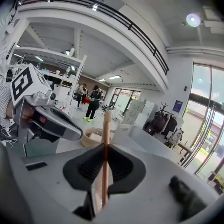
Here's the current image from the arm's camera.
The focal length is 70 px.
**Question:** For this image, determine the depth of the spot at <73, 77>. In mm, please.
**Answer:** 1178 mm

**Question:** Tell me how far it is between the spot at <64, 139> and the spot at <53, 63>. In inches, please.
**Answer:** 279.7 in

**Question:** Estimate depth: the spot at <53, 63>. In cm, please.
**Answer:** 363.6 cm

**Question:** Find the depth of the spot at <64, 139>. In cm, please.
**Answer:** 36.8 cm

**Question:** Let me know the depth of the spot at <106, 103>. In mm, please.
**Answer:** 5330 mm

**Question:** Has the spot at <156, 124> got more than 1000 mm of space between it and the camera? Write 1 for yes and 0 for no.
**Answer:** 1

